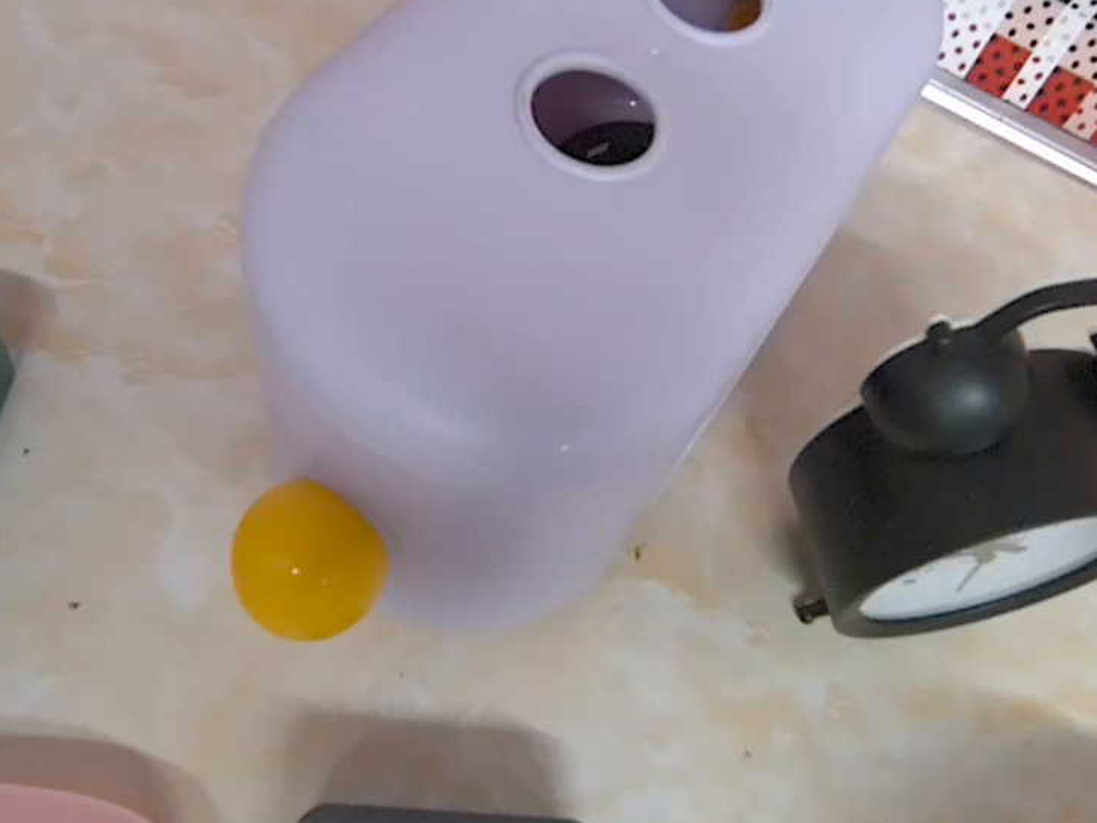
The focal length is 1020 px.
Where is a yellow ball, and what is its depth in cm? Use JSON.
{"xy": [303, 552], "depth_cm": 20.1}
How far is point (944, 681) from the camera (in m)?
0.302
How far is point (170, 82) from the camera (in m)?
0.312
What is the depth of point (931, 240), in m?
0.372
